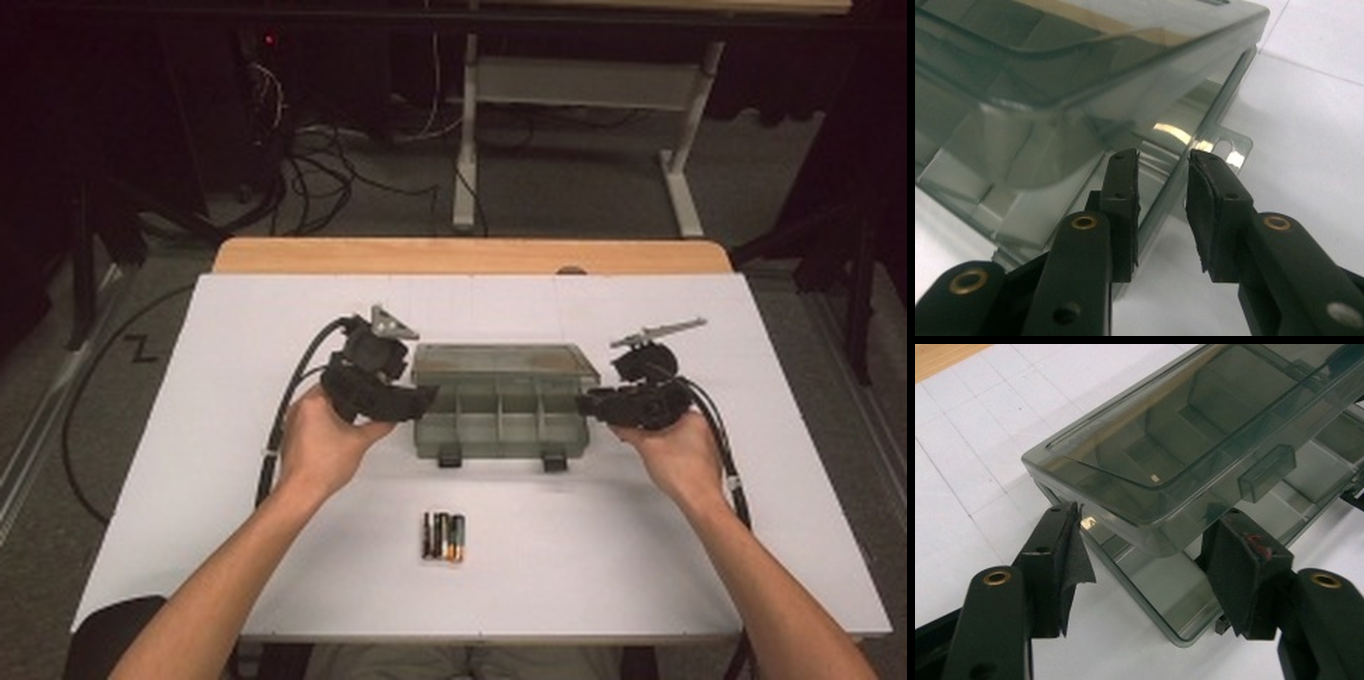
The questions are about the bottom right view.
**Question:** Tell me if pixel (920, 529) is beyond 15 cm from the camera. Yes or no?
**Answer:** Yes.

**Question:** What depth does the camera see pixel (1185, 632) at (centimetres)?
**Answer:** It's roughly 18.2 cm from the lens.

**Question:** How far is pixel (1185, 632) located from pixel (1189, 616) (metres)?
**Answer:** That's roughly 0.010 m.

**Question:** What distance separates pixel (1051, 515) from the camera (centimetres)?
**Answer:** 9.5 cm, roughly.

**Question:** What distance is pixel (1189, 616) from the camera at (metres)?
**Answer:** Maybe 0.188 m.

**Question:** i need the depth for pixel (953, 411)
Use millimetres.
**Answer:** Depth: 247 mm.

